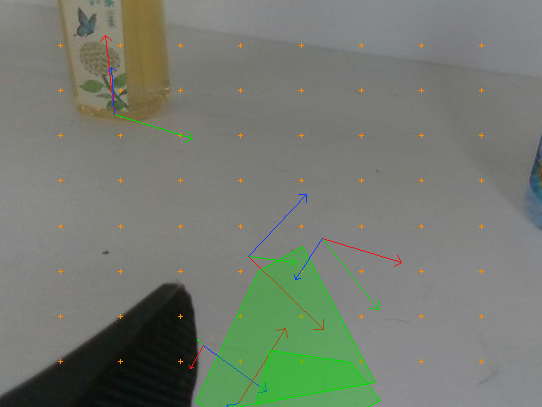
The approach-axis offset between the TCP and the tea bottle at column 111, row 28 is 13 inches.
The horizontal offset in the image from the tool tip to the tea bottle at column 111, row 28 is 7 inches left.
